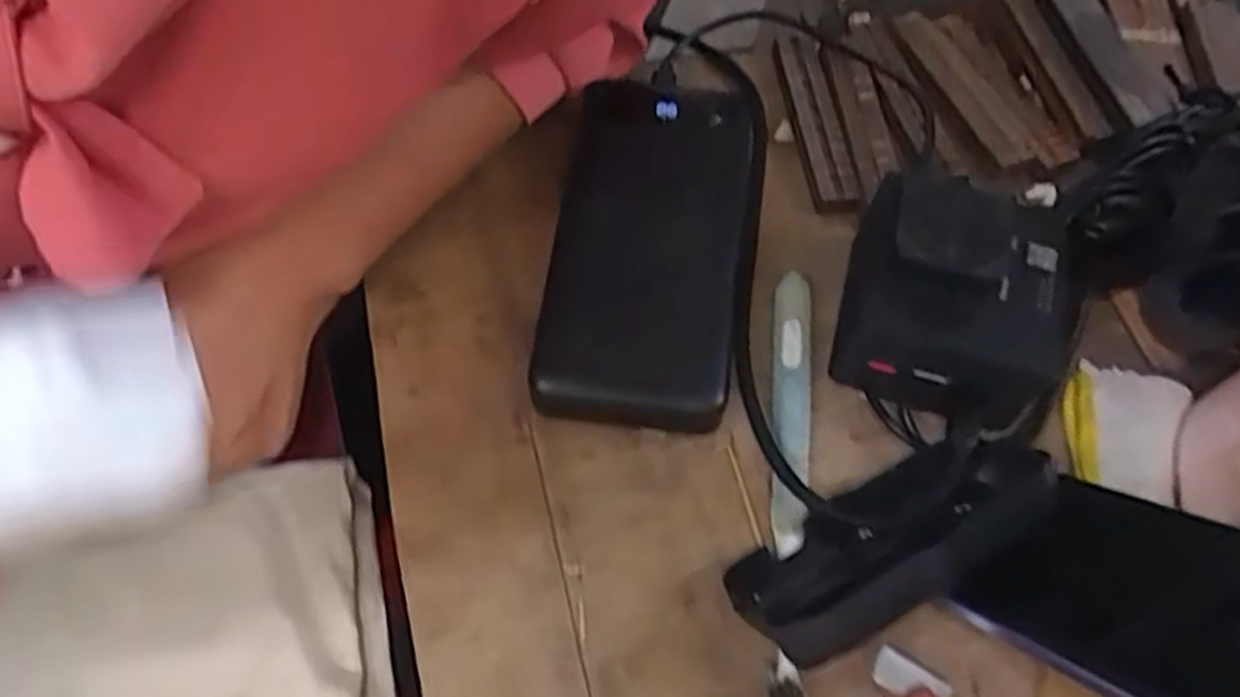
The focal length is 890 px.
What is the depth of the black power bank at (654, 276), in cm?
36.1
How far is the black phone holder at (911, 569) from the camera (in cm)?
29.0
